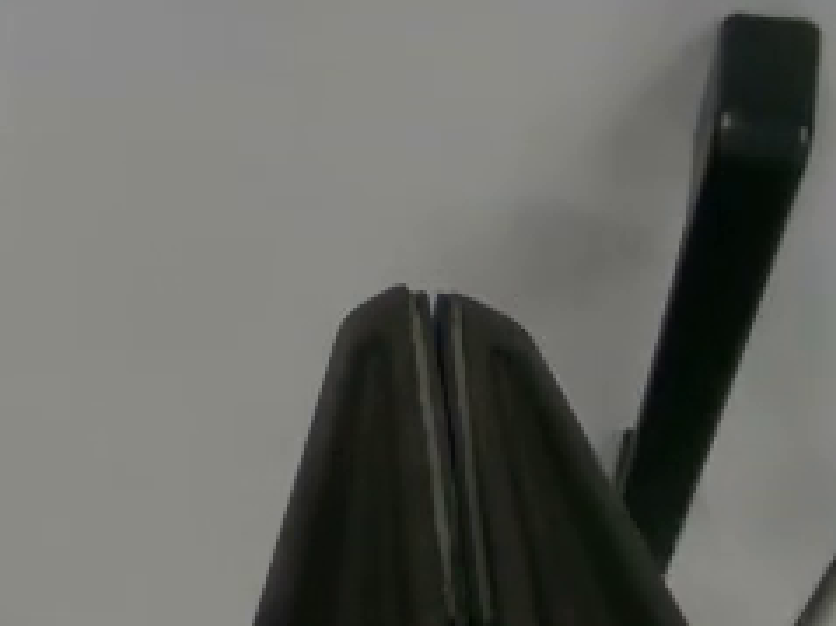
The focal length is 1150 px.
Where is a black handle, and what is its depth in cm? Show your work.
Pixel: (757, 117)
Endpoints: (672, 281), (757, 301)
Size in pixels = √((757 - 672)² + (301 - 281)²) = 87 px
Actual size ≈ 1.0 cm
Distance from the camera = focal length × actual size / size in pixels = 1150 × 1.0 / 87 = 13.2 cm
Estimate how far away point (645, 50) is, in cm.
14.5
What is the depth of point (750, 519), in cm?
21.0
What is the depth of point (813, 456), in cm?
19.4
